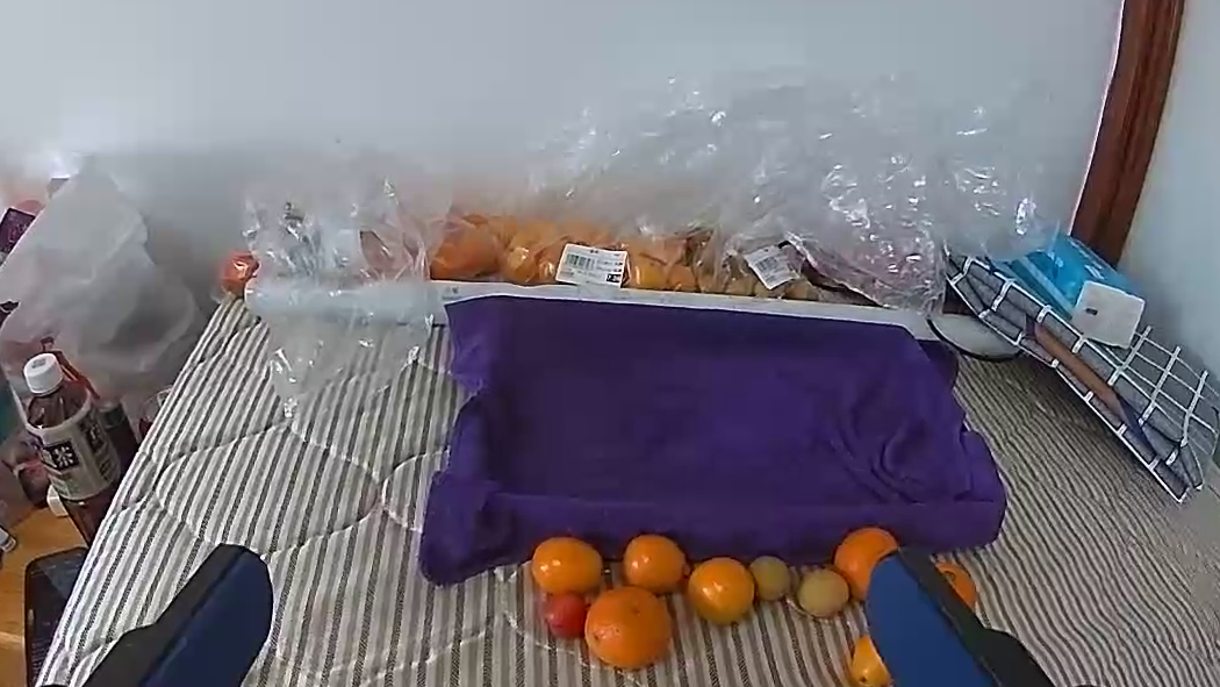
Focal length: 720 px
Operator: How wide is the largest orange from the gripper's point of view?
Robot: 1.7 in
Operator: Which has the larger depth value, the small red fruit or the purple towel-lined tray?
Robot: the purple towel-lined tray
Operator: How much distance separates the camera from the largest orange?
Robot: 12.4 in
